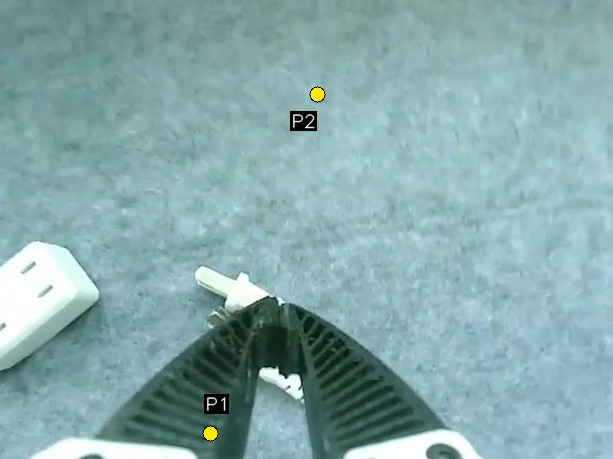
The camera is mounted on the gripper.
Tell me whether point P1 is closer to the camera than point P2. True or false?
True
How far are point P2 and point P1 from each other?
166 mm
